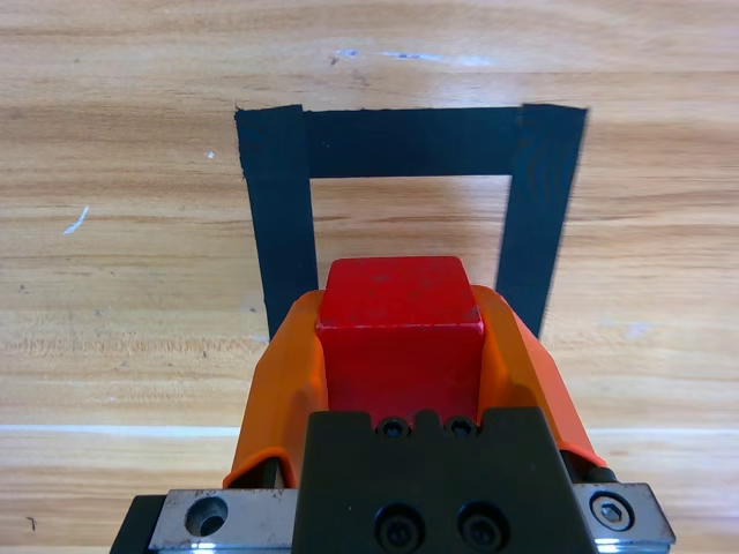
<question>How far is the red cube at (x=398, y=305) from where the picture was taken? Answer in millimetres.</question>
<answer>115 millimetres</answer>
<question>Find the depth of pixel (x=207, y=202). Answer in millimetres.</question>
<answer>146 millimetres</answer>
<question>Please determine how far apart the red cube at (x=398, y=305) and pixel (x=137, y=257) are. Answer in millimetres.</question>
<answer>98 millimetres</answer>
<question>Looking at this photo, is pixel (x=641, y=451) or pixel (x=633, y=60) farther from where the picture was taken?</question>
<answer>Pixel (x=641, y=451)</answer>
